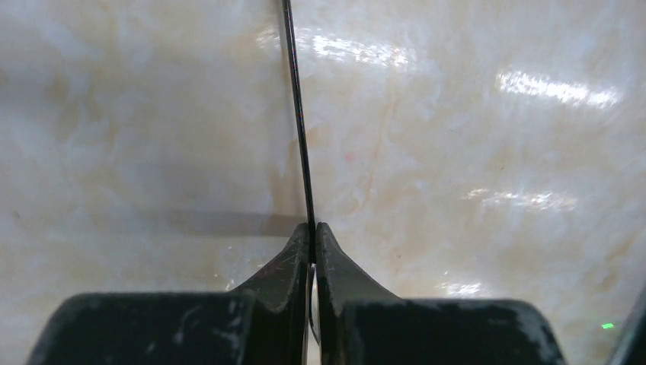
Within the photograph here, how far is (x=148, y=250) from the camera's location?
0.141 meters

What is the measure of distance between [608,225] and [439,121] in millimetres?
139

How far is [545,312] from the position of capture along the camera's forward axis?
209 mm

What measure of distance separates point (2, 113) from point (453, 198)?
190 millimetres

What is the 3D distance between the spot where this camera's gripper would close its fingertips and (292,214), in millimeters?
12

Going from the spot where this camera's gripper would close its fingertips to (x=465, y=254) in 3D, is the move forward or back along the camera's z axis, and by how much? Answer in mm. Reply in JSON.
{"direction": "forward", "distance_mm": 31}

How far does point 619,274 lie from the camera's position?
0.701ft

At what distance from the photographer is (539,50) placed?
154 mm

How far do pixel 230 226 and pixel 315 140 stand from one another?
0.174 feet

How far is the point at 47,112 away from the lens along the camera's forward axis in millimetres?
118

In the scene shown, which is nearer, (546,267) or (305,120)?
(305,120)

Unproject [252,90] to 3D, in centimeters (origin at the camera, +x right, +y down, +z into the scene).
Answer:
(-2.8, -3.8, 13.1)

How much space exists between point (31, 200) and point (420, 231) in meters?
0.169

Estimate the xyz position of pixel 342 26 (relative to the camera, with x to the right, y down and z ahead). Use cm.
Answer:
(0.8, -6.3, 13.1)

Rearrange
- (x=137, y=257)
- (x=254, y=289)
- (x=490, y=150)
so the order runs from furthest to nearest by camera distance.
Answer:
(x=490, y=150)
(x=137, y=257)
(x=254, y=289)

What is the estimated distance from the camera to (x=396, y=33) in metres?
0.137

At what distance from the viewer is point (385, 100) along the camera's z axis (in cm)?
14.4

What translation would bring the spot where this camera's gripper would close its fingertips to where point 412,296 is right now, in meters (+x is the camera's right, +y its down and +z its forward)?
(0.053, 0.041, 0.031)

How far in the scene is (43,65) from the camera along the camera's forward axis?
0.113 meters

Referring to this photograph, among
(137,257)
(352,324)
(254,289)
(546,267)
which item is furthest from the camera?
(546,267)

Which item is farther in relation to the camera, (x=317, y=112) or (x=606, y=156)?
(x=606, y=156)

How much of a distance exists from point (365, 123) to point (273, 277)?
3.35 inches

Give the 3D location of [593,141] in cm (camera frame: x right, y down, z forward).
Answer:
(14.7, -2.3, 17.7)

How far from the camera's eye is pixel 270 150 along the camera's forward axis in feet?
0.459

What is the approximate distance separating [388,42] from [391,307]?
129 mm

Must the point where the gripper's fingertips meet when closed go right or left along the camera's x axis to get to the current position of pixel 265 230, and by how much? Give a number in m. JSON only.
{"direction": "left", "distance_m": 0.022}
